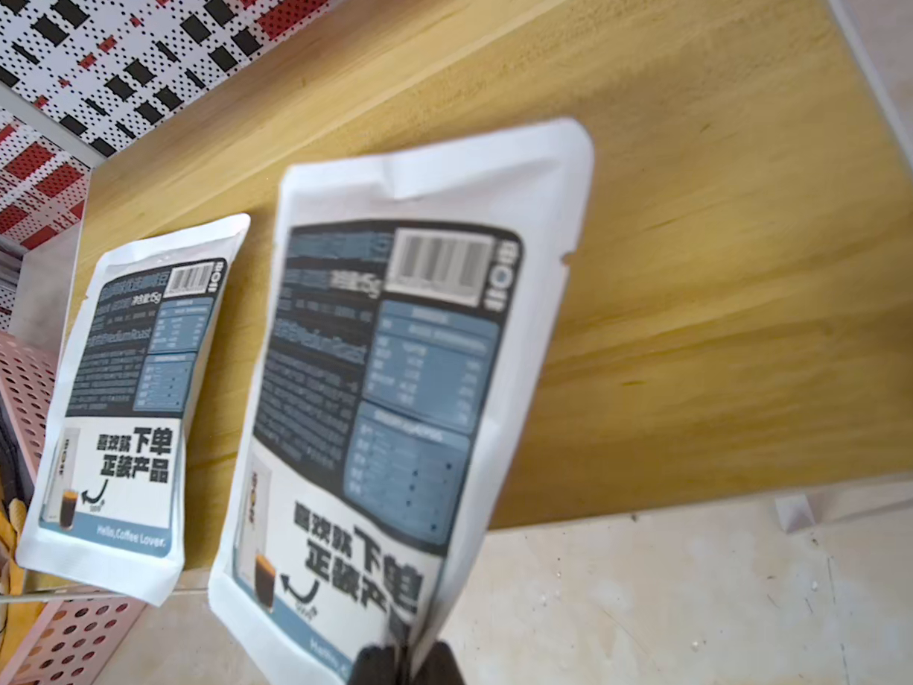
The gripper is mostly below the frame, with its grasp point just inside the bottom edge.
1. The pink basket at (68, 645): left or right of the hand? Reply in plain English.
The answer is left.
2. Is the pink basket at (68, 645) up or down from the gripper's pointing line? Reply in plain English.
Move the gripper down.
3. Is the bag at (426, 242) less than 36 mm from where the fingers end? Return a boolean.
False
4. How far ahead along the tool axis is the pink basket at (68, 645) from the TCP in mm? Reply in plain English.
About 182 mm, forward only.
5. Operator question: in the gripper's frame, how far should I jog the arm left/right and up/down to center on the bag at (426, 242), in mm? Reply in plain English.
Move 5 mm to the right and 69 mm up.
